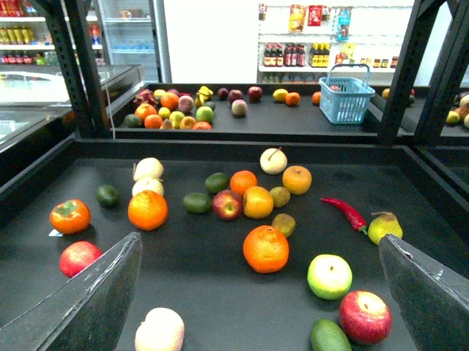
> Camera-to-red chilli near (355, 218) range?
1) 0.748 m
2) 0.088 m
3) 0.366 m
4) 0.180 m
1
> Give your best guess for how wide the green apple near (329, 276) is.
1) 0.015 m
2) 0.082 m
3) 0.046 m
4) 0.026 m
2
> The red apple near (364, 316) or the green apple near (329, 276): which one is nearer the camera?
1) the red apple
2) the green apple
1
